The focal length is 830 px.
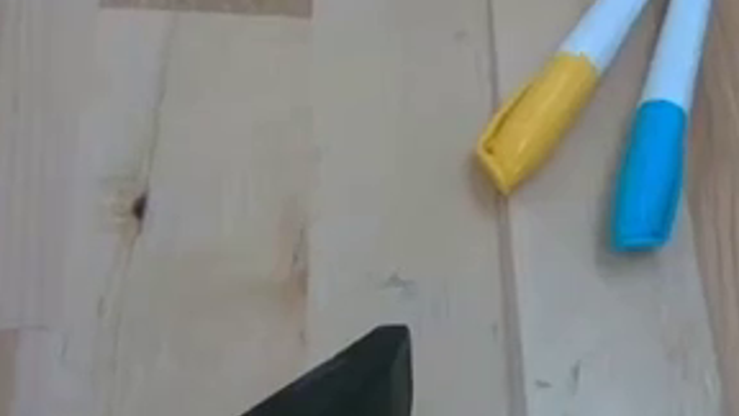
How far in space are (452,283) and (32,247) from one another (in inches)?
3.27

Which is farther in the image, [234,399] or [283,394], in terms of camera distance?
[234,399]

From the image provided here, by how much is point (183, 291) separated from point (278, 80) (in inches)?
2.07

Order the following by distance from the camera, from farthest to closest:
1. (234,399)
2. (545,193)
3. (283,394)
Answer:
(545,193) > (234,399) > (283,394)

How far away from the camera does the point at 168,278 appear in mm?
178

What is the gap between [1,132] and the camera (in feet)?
0.621

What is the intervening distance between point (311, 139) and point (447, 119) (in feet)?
0.103

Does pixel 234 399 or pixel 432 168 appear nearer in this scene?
pixel 234 399

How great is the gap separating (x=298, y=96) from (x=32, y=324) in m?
0.071

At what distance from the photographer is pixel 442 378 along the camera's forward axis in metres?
0.171

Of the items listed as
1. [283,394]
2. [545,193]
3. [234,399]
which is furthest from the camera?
[545,193]

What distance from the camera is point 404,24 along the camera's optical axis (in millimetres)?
206

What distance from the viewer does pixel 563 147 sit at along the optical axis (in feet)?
0.636

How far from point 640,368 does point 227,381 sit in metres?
0.085

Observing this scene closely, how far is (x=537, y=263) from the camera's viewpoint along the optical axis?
0.597 feet

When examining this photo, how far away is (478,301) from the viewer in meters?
0.178

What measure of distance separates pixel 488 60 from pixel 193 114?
0.226ft

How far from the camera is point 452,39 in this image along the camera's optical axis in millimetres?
205

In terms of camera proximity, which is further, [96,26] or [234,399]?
[96,26]

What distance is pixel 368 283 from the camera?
0.587 feet

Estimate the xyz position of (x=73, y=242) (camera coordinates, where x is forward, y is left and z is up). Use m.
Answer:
(0.180, 0.057, -0.007)

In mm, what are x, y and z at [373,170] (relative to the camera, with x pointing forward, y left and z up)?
(189, -2, 8)

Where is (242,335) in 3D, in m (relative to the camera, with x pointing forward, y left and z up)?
(0.174, 0.024, -0.025)
